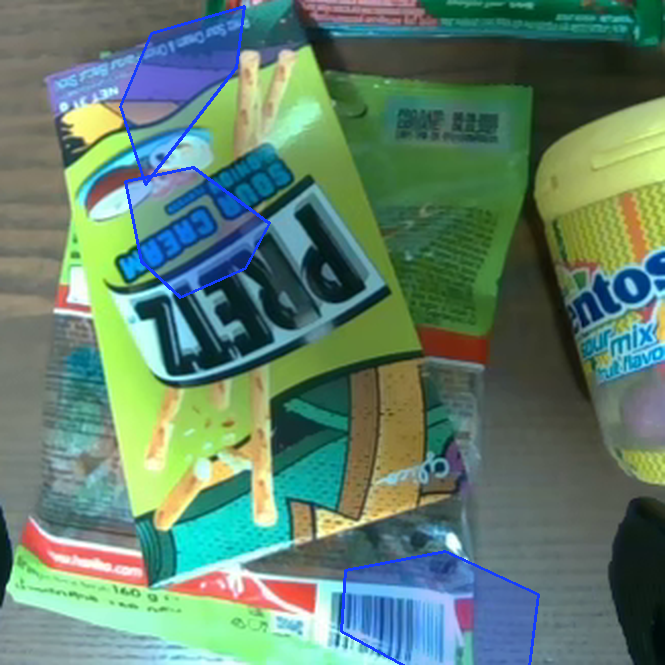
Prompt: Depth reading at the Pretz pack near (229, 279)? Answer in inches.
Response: 6.8

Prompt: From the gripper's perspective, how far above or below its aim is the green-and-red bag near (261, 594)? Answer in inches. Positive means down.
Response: 3.2

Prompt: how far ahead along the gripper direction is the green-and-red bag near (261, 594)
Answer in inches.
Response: 2.2

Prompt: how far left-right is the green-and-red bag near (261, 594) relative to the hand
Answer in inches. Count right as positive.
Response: -0.4

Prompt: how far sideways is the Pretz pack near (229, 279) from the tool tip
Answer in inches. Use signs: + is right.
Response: -0.8

